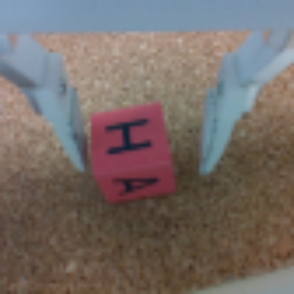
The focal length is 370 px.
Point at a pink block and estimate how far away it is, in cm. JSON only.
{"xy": [131, 159], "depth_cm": 16.0}
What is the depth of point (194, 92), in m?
0.217
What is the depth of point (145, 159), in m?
0.160
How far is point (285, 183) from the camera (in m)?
0.183
